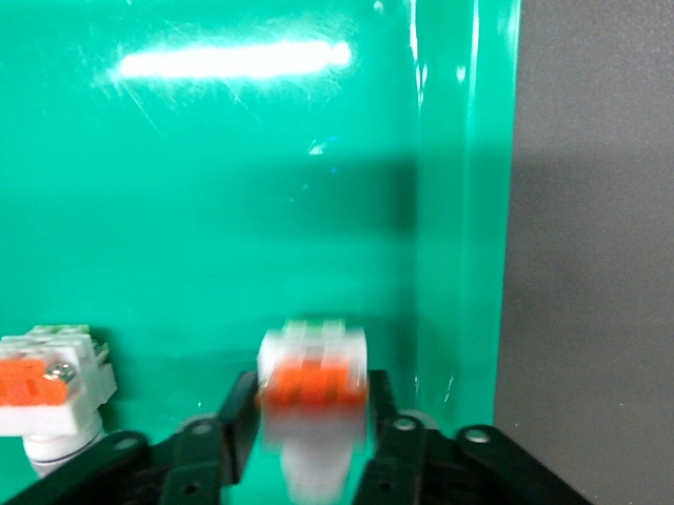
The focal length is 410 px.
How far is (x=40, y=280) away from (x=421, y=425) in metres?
0.167

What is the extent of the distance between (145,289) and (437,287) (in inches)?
4.76

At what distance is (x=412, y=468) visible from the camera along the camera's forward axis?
91mm

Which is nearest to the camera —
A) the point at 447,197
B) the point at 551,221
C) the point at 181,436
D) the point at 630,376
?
the point at 181,436

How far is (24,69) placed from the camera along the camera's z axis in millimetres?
147

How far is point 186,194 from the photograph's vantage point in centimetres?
16.0

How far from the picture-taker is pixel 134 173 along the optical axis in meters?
0.157

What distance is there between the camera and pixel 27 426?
16.1cm

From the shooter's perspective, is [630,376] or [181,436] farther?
[630,376]

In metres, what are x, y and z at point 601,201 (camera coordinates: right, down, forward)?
(0.101, -0.021, 0.156)

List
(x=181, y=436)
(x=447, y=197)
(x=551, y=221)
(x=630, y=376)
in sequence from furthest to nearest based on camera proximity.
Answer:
(x=630, y=376) → (x=551, y=221) → (x=447, y=197) → (x=181, y=436)

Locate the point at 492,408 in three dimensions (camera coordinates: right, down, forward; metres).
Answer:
(0.056, 0.056, 0.150)

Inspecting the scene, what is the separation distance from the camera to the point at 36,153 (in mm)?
156

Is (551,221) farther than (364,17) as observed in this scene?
Yes

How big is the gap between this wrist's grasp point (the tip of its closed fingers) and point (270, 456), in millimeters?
56

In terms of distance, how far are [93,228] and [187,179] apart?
0.152 feet

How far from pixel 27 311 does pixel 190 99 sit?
0.120 m

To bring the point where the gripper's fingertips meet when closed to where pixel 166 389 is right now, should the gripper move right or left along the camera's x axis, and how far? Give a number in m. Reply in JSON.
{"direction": "left", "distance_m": 0.071}

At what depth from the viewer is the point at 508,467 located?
0.097 metres

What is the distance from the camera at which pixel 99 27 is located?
0.464 feet

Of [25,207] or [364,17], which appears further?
[25,207]

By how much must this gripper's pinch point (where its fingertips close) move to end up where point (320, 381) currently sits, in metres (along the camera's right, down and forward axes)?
(0.004, -0.025, -0.041)

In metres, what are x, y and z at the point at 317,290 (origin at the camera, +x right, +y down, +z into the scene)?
(-0.009, 0.014, 0.171)

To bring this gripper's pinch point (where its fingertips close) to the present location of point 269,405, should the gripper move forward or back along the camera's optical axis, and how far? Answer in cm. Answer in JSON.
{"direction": "back", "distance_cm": 4.0}

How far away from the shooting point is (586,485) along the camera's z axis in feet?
0.660

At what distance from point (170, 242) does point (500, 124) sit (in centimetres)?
13.0

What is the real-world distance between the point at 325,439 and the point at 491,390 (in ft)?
0.208
